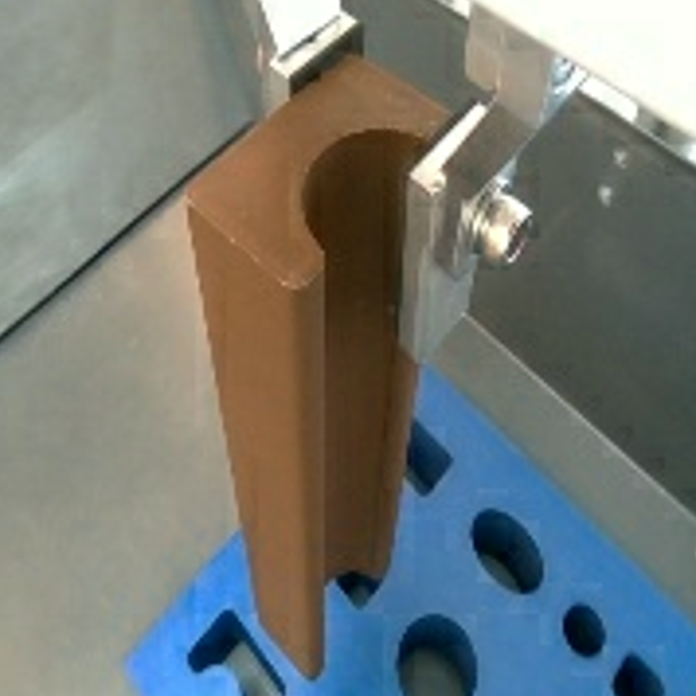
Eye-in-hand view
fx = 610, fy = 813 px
Q1. What is the depth value of the spot at pixel x=279, y=494? Round it.
A1. 14 cm

Q2. the depth at the bar located at x=291, y=365? Round it.
A2. 11 cm

Q3. The spot at pixel x=432, y=177 closer than the spot at pixel x=592, y=29? True or false?
A3. false

Q4. What's the range from the camera to the spot at pixel x=220, y=287? Round it.
A4. 12 cm

Q5. How far is the spot at pixel x=220, y=287 to the bar located at x=291, y=365? Round it.
A5. 2 cm

Q6. Depth estimate for the spot at pixel x=275, y=365, please. Round it.
A6. 12 cm

Q7. Checking: how far is the spot at pixel x=213, y=103 from my camera right now? Round it.
A7. 58 cm

Q8. Tell me the distance between the spot at pixel x=279, y=494 and the spot at pixel x=275, y=365. Round it.
A8. 4 cm

